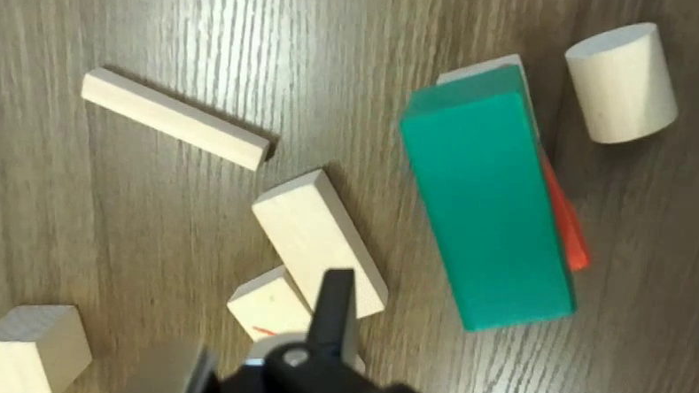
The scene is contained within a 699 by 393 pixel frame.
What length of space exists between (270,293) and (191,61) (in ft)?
0.313

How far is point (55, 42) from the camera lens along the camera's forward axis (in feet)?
0.863

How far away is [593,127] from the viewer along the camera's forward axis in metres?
0.209

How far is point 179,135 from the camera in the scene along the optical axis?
0.256 meters

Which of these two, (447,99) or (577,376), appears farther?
(577,376)

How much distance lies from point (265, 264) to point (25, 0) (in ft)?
0.438

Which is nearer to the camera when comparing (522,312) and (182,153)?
(522,312)

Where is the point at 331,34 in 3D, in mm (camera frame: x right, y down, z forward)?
(-6, -59, 239)

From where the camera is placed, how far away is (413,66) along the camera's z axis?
0.238 metres

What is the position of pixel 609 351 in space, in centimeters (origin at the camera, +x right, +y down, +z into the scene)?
(11.2, 6.8, 27.0)

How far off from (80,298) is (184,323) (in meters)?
0.048

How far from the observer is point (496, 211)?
156 millimetres

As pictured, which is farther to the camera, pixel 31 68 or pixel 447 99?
pixel 31 68

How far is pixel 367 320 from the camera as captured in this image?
286mm

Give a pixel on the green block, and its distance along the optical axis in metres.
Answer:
(488, 205), 0.155 metres

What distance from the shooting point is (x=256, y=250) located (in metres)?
0.282

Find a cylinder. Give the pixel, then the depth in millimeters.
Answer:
(623, 90), 197 millimeters

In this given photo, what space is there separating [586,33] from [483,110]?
0.321ft

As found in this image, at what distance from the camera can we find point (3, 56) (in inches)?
10.62
